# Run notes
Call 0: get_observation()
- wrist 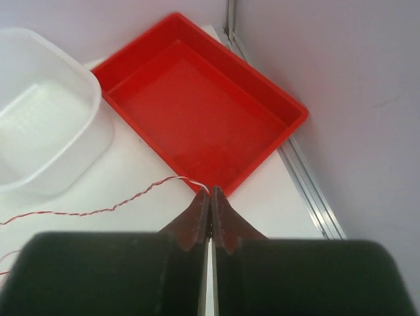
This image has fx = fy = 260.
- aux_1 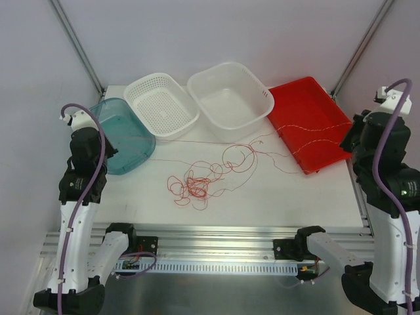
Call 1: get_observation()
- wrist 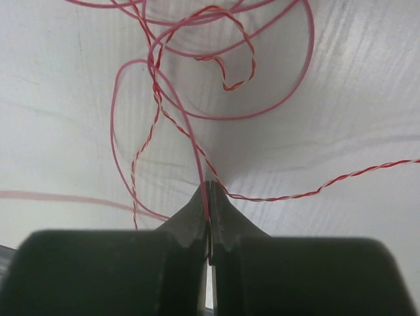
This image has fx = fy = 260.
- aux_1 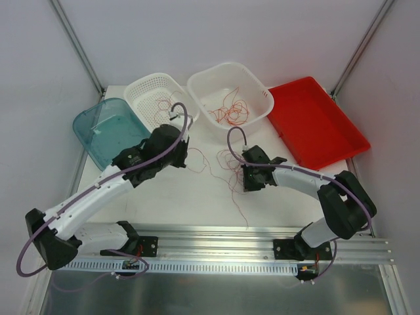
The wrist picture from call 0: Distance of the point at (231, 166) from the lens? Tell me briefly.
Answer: Roughly 22.8 in from the viewpoint.
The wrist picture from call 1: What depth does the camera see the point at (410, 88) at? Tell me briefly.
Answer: 4.2 in, roughly.
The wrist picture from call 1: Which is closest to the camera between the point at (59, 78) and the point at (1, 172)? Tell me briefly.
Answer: Should be the point at (59, 78).
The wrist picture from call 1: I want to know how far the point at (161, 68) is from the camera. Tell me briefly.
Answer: Maybe 4.9 in.
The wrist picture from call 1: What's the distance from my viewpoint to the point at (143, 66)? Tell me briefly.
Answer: 4.9 in.
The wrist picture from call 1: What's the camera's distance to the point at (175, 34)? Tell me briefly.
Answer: About 4.5 in from the camera.
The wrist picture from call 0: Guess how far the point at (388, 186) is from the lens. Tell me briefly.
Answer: 15.9 in, roughly.
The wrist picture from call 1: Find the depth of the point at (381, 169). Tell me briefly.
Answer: Around 5.0 in.
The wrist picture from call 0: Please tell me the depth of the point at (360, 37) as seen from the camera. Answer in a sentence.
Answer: I'd say 14.0 in.
